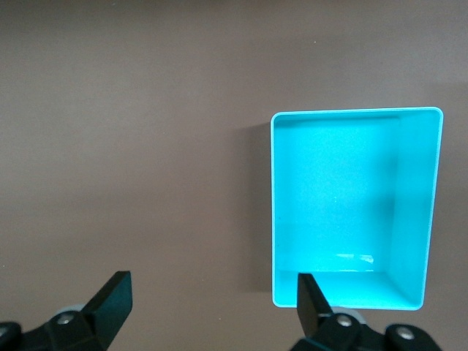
Using the gripper's own axes, the move from the fingertips to the turquoise bin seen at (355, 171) is 23.2 centimeters to the right, 2.8 centimeters up and 35.4 centimeters forward.
